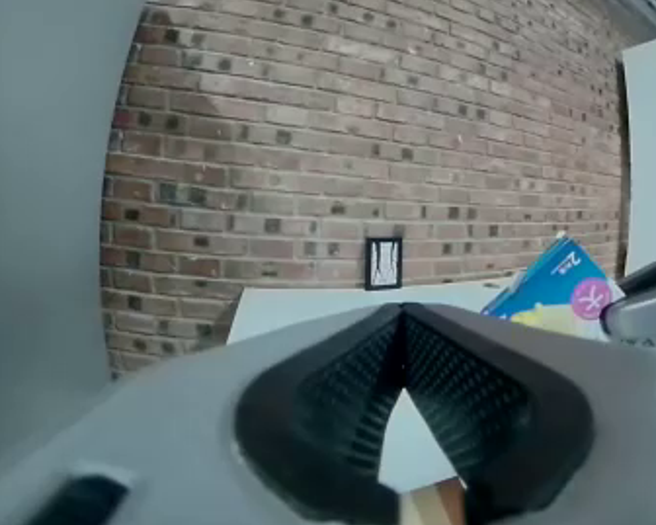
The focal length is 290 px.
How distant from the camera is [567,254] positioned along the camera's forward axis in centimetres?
16.5

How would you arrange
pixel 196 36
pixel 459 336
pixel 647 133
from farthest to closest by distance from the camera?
1. pixel 647 133
2. pixel 196 36
3. pixel 459 336

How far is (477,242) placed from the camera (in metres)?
0.925

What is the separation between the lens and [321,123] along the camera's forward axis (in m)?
0.737

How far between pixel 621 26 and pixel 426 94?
168.0 centimetres

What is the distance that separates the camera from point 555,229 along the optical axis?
3.267ft

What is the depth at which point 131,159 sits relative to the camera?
0.681 metres

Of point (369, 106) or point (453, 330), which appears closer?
point (453, 330)

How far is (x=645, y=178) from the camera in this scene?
0.900 meters

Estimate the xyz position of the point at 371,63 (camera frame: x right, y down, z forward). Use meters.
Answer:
(0.110, -0.565, 0.708)

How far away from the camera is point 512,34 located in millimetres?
744

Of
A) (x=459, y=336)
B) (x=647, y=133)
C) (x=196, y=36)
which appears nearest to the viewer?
(x=459, y=336)

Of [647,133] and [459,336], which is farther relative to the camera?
[647,133]

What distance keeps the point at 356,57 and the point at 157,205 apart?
675 mm

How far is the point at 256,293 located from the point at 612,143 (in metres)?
1.715

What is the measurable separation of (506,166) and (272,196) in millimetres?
796

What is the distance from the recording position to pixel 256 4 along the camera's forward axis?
2.002 ft

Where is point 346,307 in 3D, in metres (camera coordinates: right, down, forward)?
(0.044, 0.110, 0.753)

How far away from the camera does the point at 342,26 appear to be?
0.663 meters

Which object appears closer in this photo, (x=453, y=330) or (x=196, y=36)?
(x=453, y=330)

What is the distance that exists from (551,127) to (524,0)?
58.2 cm

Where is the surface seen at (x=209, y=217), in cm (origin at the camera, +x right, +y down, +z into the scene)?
(-30.3, -10.2, 75.6)

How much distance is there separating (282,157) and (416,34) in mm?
582
